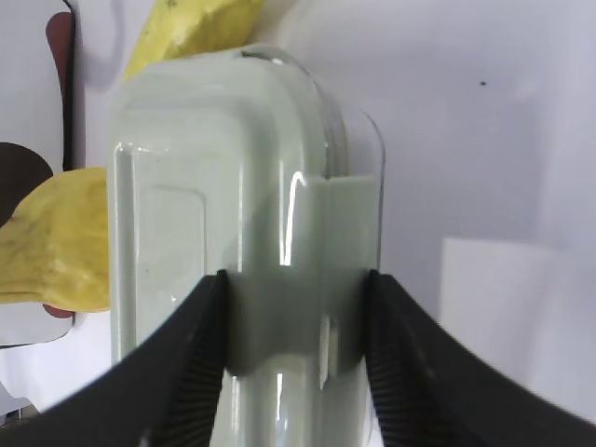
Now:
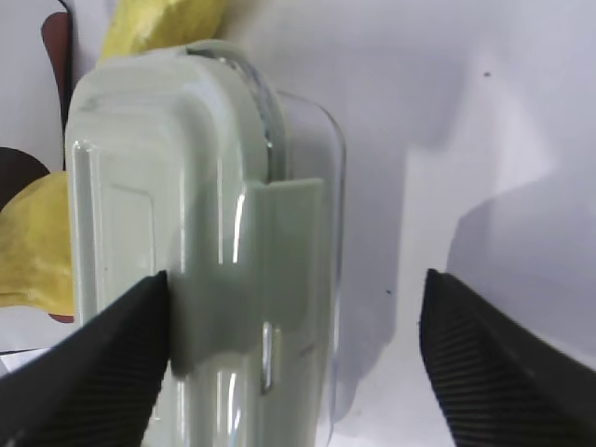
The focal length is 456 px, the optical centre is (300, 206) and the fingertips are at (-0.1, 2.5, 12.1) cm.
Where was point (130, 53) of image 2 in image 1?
[165, 58]
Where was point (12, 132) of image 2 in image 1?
[12, 128]
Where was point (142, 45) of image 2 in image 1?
[176, 51]
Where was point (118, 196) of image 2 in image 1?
[164, 196]
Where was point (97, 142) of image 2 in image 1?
[142, 144]
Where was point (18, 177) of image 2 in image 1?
[24, 175]
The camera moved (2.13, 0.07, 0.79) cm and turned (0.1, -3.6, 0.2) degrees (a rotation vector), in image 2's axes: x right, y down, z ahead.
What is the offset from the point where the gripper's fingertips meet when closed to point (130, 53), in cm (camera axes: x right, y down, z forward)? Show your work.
Match in image 1: (165, 58)
Lens distortion: small
With the camera's turn undone = (165, 58) rotated by (-0.1, 3.6, -0.2) degrees = (195, 62)
Disparity in x = 195 − 130 = 65 px
Pixels from centre = 195 − 300 = -105 px
Depth = (focal length × move right − pixels from centre × move ahead) ÷ disparity = (456 × 2.13 − (-105) × 0.79) ÷ 65 = (971.28 − (-82.95)) ÷ 65 = 1054.23 ÷ 65 = 16.2 cm
Right of the camera = (x − centre x) × depth ÷ focal length = (130 − 300) × 16.2 ÷ 456 = -6.0 cm
Down from the camera = (y − centre y) × depth ÷ focal length = (53 − 206) × 16.2 ÷ 456 = -5.4 cm
Offset = (right, down, depth) − fingertips = (-6.0, -5.4, 16.2) − (-0.1, 2.5, 12.1) = (-5.9, -7.9, 4.1) cm
Is that point where the fingertips would close? no
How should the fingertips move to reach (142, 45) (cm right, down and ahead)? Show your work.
Match in image 1: (176, 51)
Lens distortion: small
With the camera's turn undone = (176, 51) rotated by (-0.1, 3.6, -0.2) degrees = (206, 55)
Disparity in x = 206 − 142 = 64 px
Pixels from centre = 206 − 300 = -94 px
Depth = (focal length × move right − pixels from centre × move ahead) ÷ disparity = (456 × 2.13 − (-94) × 0.79) ÷ 64 = (971.28 − (-74.26)) ÷ 64 = 1045.54 ÷ 64 = 16.3 cm
Right of the camera = (x − centre x) × depth ÷ focal length = (142 − 300) × 16.3 ÷ 456 = -5.6 cm
Down from the camera = (y − centre y) × depth ÷ focal length = (45 − 206) × 16.3 ÷ 456 = -5.8 cm
Offset = (right, down, depth) − fingertips = (-5.6, -5.8, 16.3) − (-0.1, 2.5, 12.1) = (-5.5, -8.3, 4.2) cm
Is that point where the fingertips would close? no
